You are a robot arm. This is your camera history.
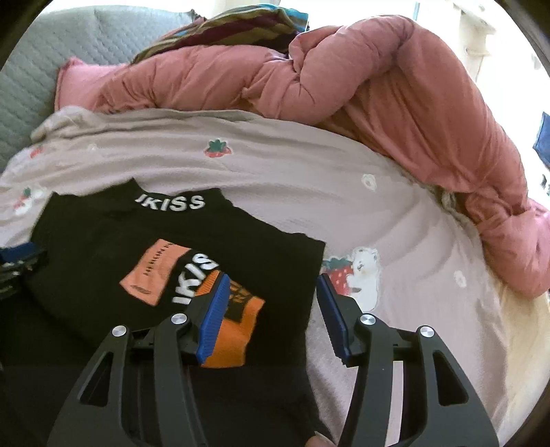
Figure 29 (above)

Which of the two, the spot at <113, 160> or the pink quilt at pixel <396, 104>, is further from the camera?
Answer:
pink quilt at pixel <396, 104>
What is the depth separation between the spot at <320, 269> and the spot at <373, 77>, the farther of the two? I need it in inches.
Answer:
5.6
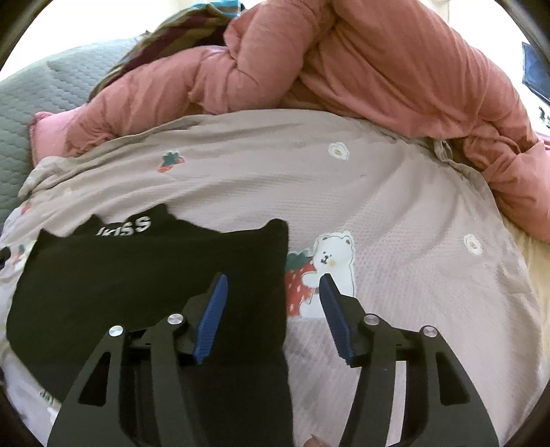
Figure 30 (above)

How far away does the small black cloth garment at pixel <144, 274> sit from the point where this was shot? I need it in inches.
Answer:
6.5
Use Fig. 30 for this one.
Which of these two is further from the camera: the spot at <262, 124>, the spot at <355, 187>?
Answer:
spot at <262, 124>
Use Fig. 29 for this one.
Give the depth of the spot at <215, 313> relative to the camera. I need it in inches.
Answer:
3.4
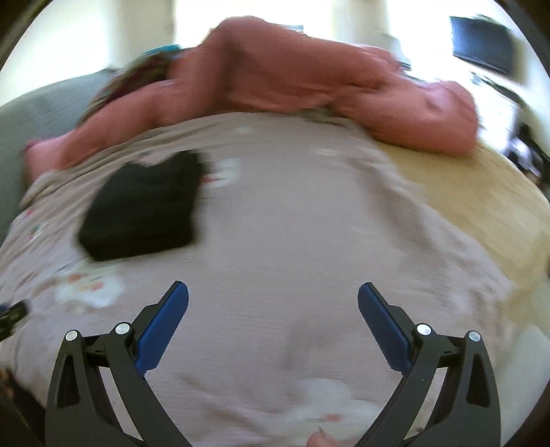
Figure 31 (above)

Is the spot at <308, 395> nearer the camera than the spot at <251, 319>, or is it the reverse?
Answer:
spot at <308, 395>
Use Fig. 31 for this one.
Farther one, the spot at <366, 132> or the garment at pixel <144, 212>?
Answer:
spot at <366, 132>
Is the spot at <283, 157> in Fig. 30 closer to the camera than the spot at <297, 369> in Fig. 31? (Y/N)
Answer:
N
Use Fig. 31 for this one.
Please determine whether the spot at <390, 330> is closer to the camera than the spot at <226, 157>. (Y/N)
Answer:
Y
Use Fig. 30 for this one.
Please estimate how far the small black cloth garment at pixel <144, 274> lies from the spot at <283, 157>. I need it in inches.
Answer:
9.7
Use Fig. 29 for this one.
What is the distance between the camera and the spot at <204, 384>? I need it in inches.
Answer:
4.6
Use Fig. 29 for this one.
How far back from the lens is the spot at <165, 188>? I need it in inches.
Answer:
10.4
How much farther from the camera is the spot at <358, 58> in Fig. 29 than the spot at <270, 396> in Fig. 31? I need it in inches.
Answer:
6.9
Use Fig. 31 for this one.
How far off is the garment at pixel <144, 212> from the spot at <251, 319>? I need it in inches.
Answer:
7.2
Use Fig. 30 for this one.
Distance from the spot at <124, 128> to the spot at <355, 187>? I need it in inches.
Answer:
19.9
